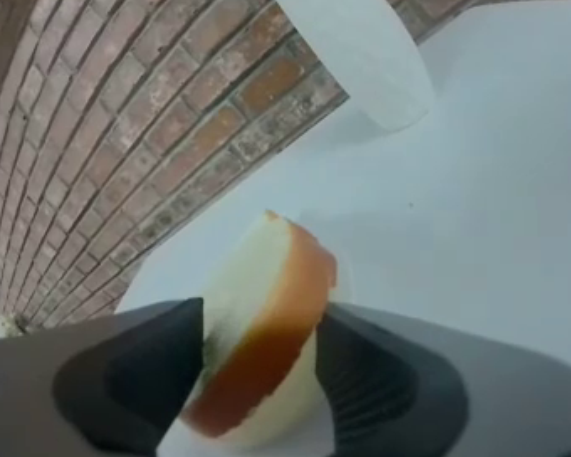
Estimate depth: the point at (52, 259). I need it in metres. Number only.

0.630

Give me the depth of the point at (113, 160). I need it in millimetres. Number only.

421

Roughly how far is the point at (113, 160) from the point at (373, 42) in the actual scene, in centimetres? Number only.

48.7

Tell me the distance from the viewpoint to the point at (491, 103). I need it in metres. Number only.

0.142

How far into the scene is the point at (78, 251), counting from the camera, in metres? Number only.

0.591

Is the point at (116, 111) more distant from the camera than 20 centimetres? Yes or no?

yes

